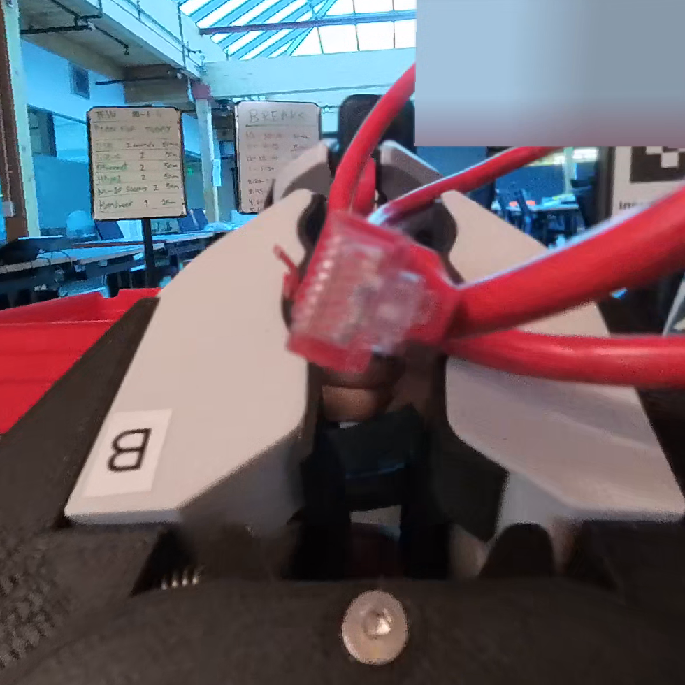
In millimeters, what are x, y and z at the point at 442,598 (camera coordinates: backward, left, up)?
(-56, -10, -22)

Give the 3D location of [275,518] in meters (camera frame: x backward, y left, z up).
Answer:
(-0.078, 0.008, -0.021)

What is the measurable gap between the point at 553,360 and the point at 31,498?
63 millimetres

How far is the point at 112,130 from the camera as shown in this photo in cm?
155.5

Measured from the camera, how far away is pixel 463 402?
3.01 inches

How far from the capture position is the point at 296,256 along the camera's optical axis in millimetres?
103

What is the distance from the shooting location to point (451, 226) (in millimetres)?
108

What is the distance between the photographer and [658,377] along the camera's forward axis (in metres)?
0.06

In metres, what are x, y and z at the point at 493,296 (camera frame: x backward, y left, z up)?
(-0.067, -0.019, 0.006)

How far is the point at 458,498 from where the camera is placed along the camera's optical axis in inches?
3.14

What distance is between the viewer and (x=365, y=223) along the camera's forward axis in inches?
2.75

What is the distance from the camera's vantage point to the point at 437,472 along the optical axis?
3.20 inches

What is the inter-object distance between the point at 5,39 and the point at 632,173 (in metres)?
5.07

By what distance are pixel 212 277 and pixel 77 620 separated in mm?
53

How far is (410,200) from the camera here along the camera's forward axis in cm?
14.4
